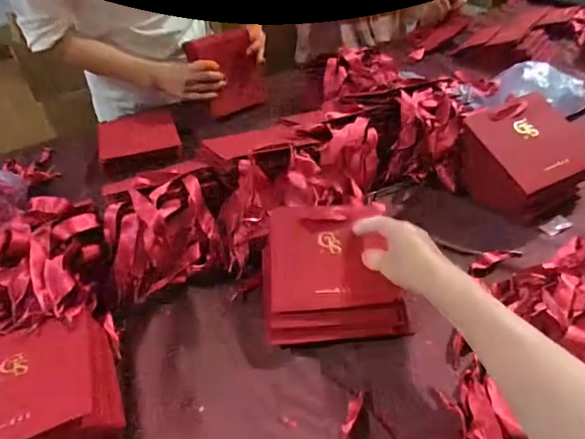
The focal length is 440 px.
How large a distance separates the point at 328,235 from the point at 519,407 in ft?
0.886

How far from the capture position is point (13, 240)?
0.498 m

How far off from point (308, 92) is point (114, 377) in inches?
28.66

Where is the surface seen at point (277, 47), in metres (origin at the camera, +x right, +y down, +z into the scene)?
(-0.050, -0.563, 1.450)

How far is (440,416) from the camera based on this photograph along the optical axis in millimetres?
425

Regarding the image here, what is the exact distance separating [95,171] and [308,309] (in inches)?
20.21

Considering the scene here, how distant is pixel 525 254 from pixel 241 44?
670 millimetres

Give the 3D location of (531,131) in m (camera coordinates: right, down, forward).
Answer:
(0.337, -0.123, 0.623)

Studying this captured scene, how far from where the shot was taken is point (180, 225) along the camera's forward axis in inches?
22.37

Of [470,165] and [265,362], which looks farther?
[470,165]

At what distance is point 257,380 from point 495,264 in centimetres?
32.7

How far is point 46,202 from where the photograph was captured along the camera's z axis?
0.515 metres

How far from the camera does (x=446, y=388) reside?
1.475 ft

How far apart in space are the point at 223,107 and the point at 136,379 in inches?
24.16

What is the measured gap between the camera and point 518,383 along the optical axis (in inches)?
13.79

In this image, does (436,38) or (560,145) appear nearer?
(560,145)

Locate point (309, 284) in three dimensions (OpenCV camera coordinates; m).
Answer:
(0.020, 0.076, 0.520)

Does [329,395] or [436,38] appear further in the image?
[436,38]

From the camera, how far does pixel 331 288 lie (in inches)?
20.44

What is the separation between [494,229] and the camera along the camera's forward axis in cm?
66.3

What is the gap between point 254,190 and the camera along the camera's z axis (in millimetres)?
578

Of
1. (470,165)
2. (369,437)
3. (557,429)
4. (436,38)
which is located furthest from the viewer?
(436,38)

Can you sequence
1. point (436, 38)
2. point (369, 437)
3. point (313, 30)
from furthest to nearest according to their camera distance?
point (313, 30) → point (436, 38) → point (369, 437)
